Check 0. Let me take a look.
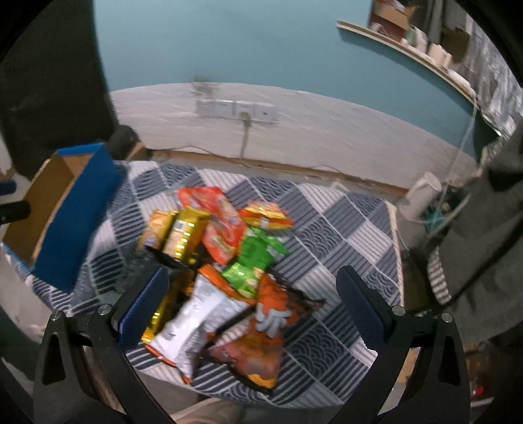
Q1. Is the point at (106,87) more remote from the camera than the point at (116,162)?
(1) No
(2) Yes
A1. 2

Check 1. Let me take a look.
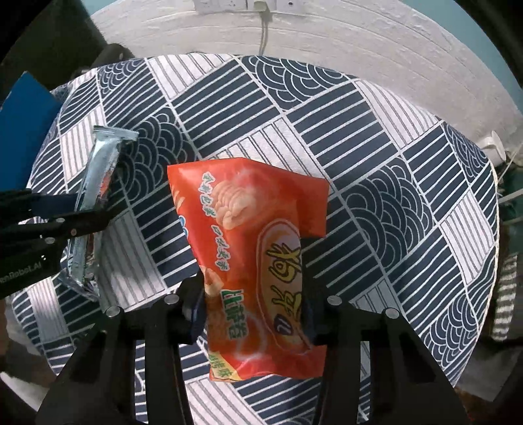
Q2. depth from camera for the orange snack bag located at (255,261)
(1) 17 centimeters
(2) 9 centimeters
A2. 2

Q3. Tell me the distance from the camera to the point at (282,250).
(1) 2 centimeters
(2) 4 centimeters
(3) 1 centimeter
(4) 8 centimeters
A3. 4

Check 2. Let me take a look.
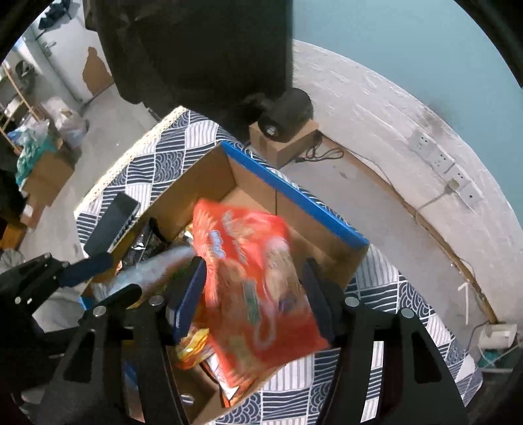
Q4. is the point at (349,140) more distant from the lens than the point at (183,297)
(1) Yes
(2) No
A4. 1

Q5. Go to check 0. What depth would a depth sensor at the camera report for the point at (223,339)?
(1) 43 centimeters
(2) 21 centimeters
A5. 2

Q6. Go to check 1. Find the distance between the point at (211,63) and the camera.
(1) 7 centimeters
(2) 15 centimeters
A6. 2

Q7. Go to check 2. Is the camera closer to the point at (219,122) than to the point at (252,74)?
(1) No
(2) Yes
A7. 1

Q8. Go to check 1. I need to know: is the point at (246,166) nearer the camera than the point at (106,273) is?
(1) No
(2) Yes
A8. 2

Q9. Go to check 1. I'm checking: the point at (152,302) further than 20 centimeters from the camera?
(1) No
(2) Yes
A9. 1

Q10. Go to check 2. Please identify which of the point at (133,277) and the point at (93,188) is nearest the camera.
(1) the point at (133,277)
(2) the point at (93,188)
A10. 1

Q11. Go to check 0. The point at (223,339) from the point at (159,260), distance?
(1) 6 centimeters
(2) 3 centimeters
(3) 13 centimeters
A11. 3

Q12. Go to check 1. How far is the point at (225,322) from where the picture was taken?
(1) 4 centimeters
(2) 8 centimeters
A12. 2

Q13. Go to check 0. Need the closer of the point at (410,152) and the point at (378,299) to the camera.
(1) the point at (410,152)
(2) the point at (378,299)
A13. 2

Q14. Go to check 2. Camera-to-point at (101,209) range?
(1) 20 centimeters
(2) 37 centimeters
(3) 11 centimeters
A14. 2

